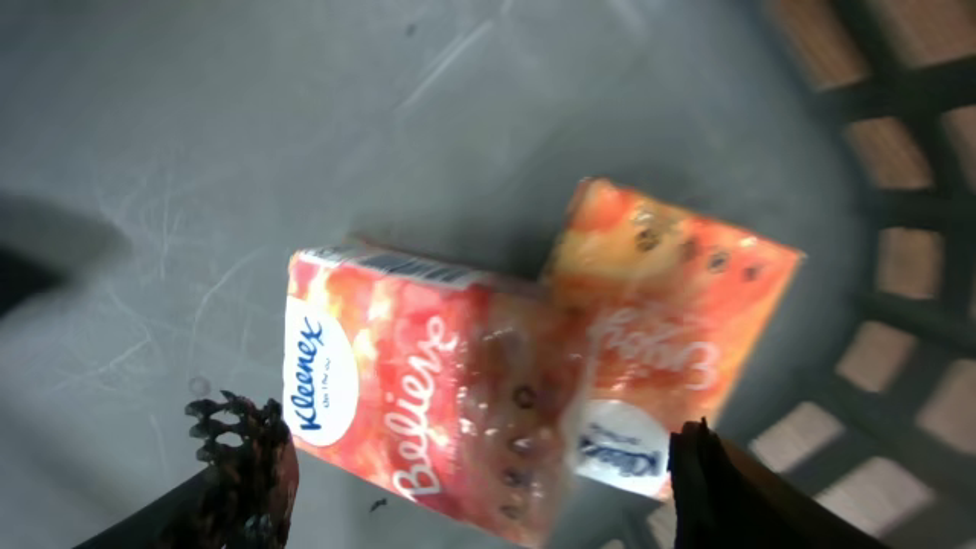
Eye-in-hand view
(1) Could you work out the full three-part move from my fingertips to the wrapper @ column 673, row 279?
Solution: right by 4.3 centimeters, up by 2.2 centimeters, forward by 3.0 centimeters
